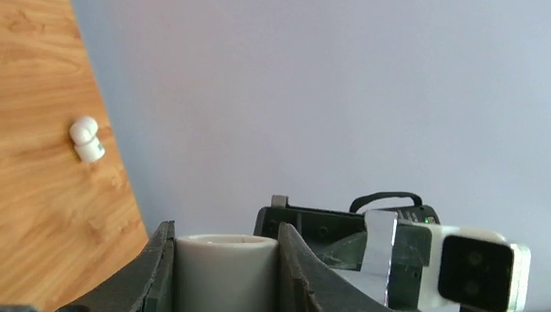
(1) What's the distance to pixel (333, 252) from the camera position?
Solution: The depth is 20.6 cm.
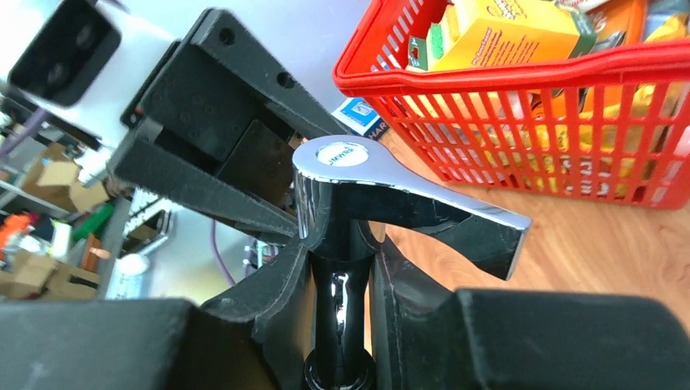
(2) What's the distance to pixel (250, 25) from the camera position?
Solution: The depth is 62.4 cm.
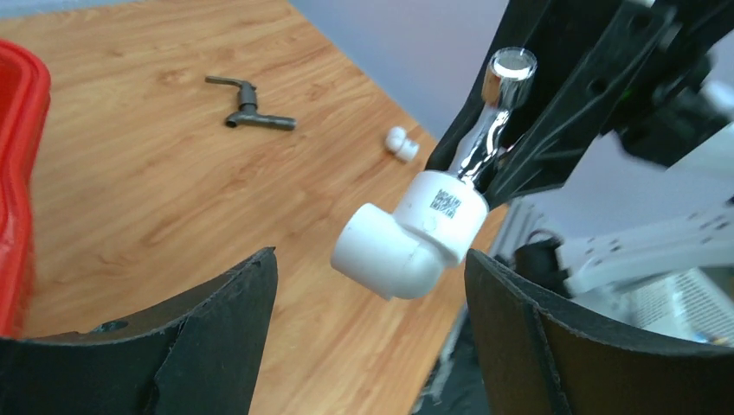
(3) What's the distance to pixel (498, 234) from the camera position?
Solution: The depth is 72.7 cm.
